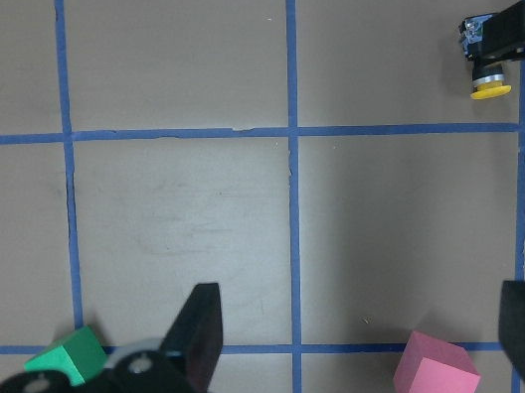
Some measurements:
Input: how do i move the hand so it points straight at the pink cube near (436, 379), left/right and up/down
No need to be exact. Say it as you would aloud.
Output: right: three inches and down: eight inches
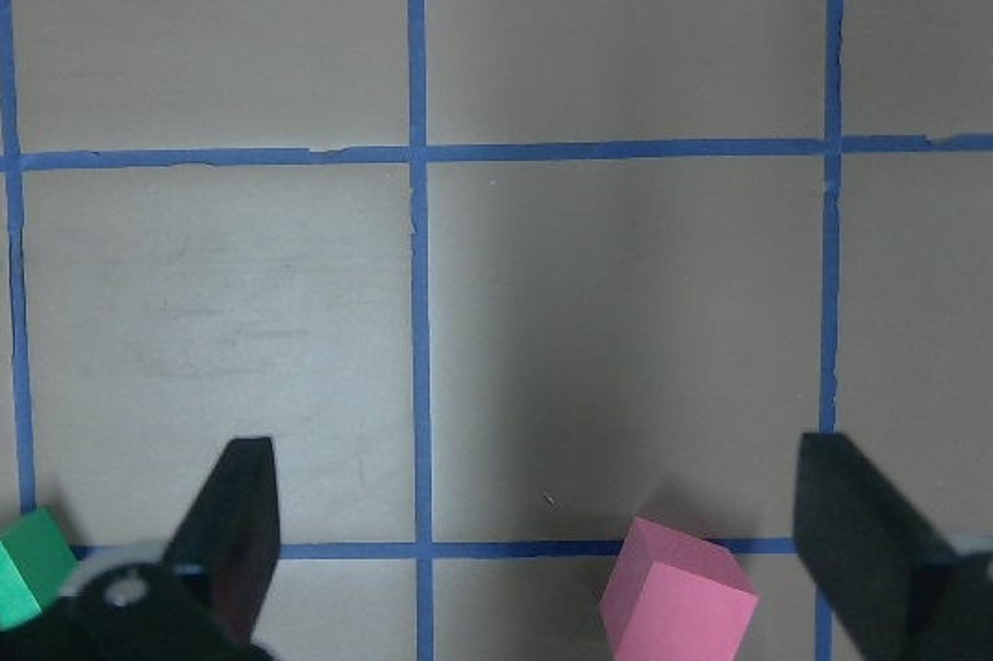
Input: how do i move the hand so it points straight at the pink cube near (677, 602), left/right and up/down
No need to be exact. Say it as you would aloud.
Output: right: four inches and down: eight inches
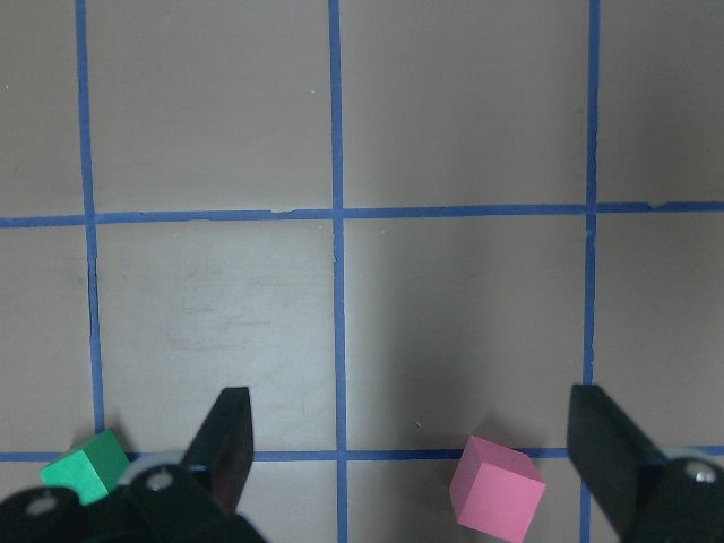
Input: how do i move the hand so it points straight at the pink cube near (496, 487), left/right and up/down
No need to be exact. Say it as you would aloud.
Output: right: four inches and down: eight inches
